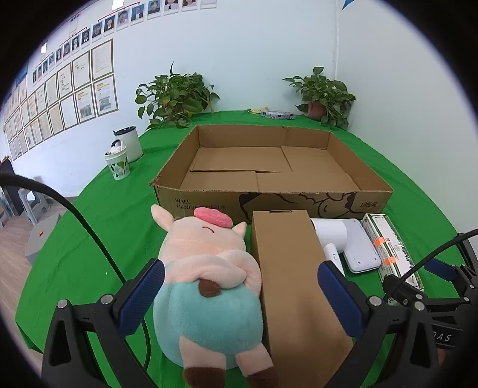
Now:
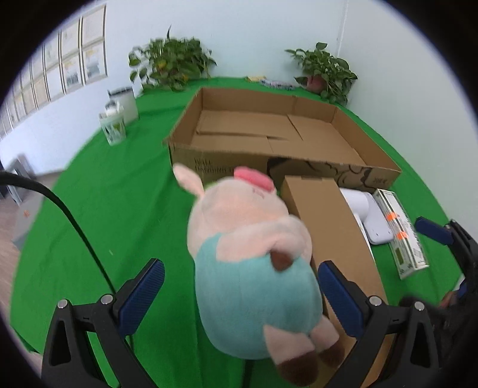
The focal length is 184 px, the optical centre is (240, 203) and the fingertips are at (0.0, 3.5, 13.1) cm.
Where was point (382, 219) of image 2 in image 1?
[368, 245]
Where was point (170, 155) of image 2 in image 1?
[156, 194]
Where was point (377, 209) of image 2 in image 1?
[362, 235]
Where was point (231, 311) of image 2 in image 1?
[160, 322]
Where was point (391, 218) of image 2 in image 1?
[379, 243]
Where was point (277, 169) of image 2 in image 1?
[250, 204]
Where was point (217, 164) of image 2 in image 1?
[194, 203]
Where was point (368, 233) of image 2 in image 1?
[348, 262]
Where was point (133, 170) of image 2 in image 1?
[132, 204]
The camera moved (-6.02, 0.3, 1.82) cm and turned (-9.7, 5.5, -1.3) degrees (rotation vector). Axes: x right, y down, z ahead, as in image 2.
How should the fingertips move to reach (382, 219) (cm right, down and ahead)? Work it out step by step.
Same point in image 1: (368, 245)
Lens distortion: too large to triangulate
Depth ≈ 22.8 cm
Right of the camera ≈ 22.8 cm
Down from the camera ≈ 2.5 cm
From the fingertips = (right, down, depth) - fingertips = (22.8, 2.5, 22.8) - (0.0, 3.5, 13.1) = (22.8, -1.0, 9.7) cm
Between the fingers? no
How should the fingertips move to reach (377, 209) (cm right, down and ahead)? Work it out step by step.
Same point in image 1: (362, 235)
Lens distortion: too large to triangulate
Depth ≈ 24.2 cm
Right of the camera ≈ 22.7 cm
Down from the camera ≈ 0.9 cm
From the fingertips = (right, down, depth) - fingertips = (22.7, 0.9, 24.2) - (0.0, 3.5, 13.1) = (22.7, -2.6, 11.1) cm
Between the fingers? no
